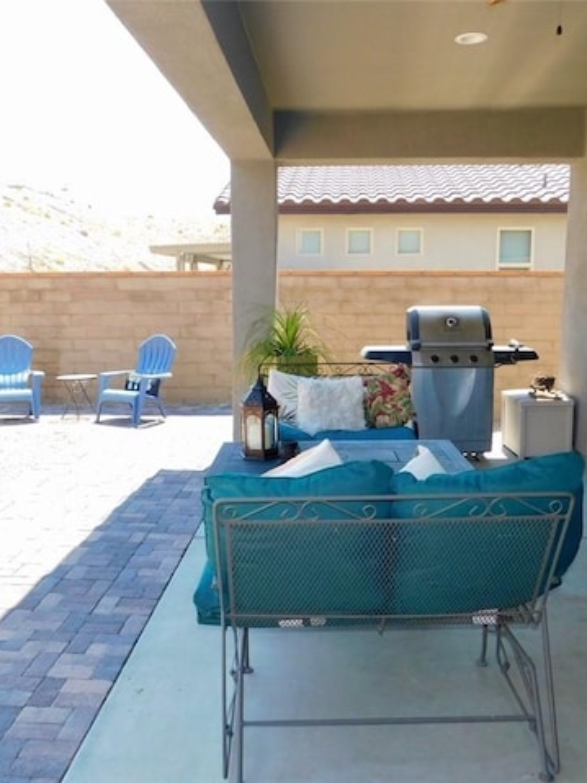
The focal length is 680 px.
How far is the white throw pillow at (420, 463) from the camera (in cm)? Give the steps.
Edge pixels: (416, 450), (446, 473)
Real size ≈ 12.6 cm
Apparent size = sqrt((446 - 416)^2 + (473 - 450)^2) = 38 px
Depth = focal length * real size / apparent size = 680 * 12.6 / 38 = 225.5 cm
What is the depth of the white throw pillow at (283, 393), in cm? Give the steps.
Edge pixels: (285, 372), (281, 419)
Real size ≈ 31.6 cm
Apparent size = sqrt((285 - 281)^2 + (419 - 372)^2) = 47 px
Depth = focal length * real size / apparent size = 680 * 31.6 / 47 = 457.2 cm
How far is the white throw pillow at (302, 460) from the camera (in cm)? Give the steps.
Edge pixels: (263, 476), (329, 439)
Real size ≈ 27.2 cm
Apparent size = sqrt((329 - 263)^2 + (476 - 439)^2) = 76 px
Depth = focal length * real size / apparent size = 680 * 27.2 / 76 = 243.4 cm
